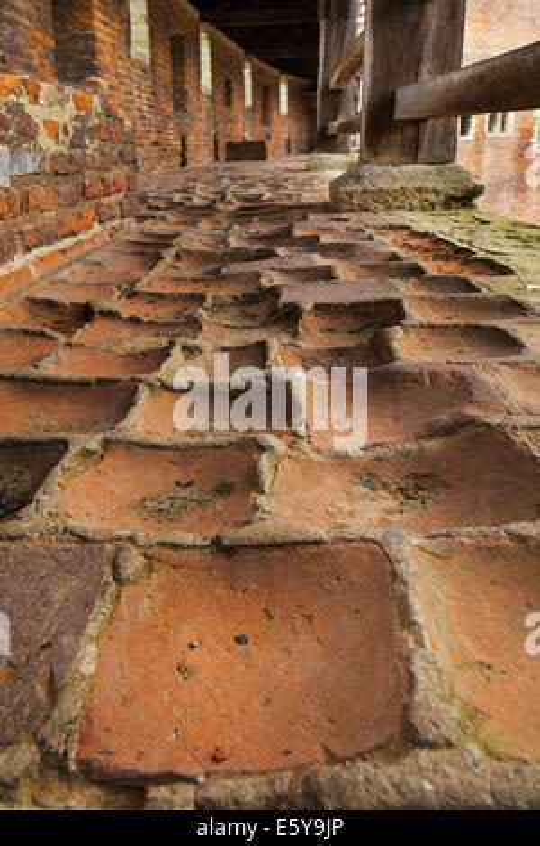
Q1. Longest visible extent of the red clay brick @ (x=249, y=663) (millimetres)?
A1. 220 millimetres

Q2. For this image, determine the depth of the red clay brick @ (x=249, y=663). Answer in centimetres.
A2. 56.1 centimetres

